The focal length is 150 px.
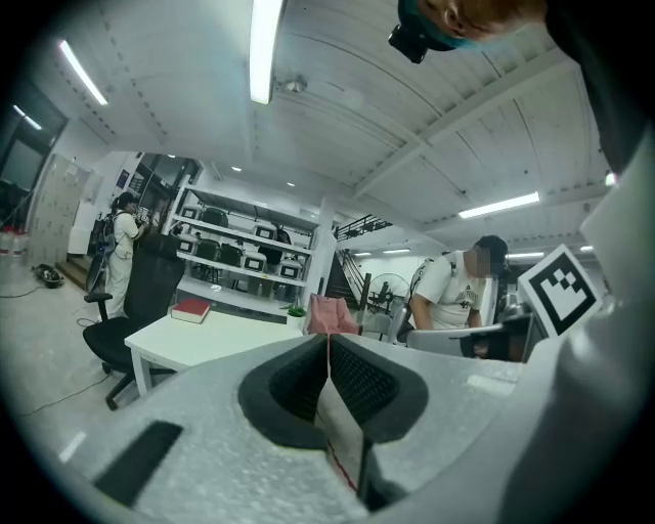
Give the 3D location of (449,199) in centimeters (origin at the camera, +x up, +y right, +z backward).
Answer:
(111.0, 224.1, -232.0)

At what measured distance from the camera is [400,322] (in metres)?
1.244

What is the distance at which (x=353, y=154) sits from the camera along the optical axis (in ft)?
6.635

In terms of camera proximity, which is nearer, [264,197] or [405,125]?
[405,125]

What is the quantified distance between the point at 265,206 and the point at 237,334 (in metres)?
1.609

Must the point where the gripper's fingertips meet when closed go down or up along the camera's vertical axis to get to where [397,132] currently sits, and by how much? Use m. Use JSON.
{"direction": "up", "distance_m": 1.572}

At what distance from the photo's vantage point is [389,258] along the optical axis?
20.366ft

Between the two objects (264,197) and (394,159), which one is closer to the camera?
(394,159)

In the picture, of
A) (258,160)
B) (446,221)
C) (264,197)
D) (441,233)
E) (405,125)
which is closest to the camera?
(405,125)

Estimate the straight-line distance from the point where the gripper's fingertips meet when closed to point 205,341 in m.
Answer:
0.777

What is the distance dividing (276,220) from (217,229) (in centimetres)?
96.0

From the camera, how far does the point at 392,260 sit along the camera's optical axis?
19.744 ft

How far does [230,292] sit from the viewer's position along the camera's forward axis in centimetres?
202.9

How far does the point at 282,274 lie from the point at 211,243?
3.460 ft

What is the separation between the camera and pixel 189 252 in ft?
5.371

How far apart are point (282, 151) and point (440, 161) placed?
2.401 meters

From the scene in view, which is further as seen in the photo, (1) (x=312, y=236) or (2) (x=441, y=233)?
(2) (x=441, y=233)

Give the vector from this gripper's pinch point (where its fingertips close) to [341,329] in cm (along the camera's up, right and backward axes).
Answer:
(-104.6, 19.9, -219.4)

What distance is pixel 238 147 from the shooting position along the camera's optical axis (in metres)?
2.146

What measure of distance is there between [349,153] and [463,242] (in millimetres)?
4202

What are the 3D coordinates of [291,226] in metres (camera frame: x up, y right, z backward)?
(0.569, -0.645, -2.633)

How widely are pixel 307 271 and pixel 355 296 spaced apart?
398.6 centimetres

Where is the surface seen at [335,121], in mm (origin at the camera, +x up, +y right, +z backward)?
(1677, 86, -1512)

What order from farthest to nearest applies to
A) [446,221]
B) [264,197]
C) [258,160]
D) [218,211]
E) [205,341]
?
[264,197]
[446,221]
[258,160]
[218,211]
[205,341]

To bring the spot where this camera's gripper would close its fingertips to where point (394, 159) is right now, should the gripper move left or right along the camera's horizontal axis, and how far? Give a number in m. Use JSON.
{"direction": "right", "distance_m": 0.884}

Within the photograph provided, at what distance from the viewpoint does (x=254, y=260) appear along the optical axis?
6.236 ft

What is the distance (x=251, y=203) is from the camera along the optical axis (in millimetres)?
1794
